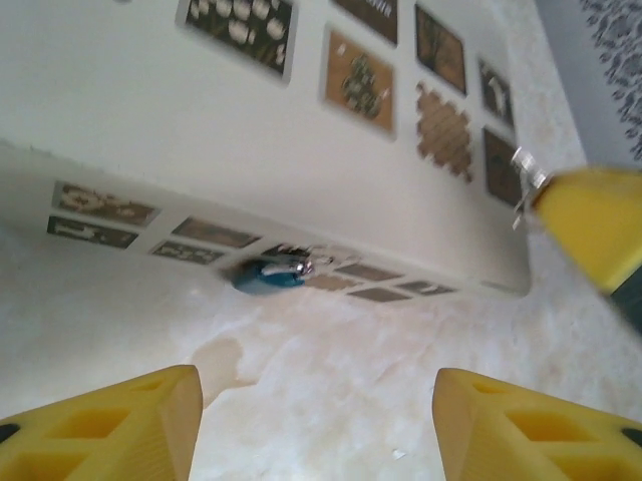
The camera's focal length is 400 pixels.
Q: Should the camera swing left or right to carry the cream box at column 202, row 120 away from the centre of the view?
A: right
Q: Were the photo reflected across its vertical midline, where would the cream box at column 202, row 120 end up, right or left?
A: right
